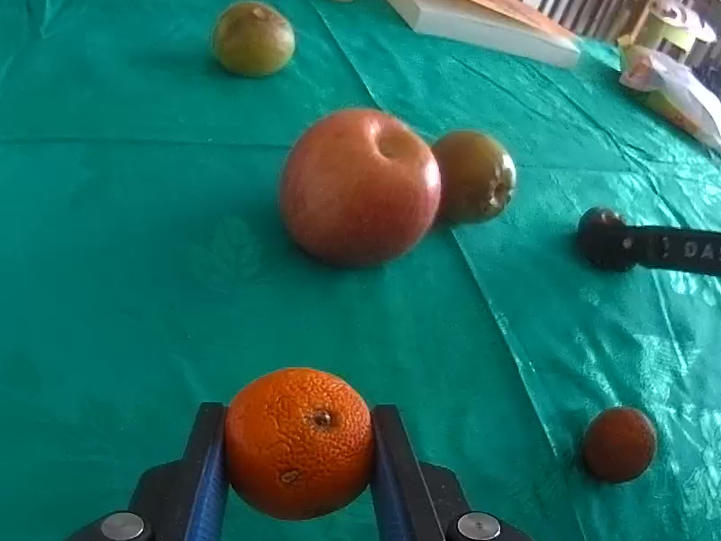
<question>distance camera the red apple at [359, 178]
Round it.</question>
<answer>21 centimetres</answer>
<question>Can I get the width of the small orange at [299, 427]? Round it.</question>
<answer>3 centimetres</answer>
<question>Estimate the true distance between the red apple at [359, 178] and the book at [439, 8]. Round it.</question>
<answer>35 centimetres</answer>
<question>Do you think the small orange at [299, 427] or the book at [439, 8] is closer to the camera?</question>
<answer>the small orange</answer>
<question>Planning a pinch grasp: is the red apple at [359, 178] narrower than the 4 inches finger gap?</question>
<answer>yes</answer>
